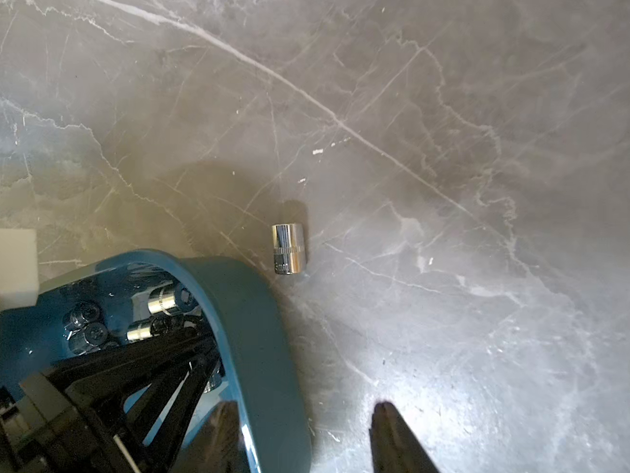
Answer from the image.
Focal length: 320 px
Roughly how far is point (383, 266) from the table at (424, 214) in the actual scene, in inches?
1.2 inches

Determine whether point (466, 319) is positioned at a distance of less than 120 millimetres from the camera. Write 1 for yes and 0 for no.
0

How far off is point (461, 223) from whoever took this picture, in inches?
6.2 inches

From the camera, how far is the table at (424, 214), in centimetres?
16.4 centimetres

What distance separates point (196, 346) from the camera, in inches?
7.0 inches

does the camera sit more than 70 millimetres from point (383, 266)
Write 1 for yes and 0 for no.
1

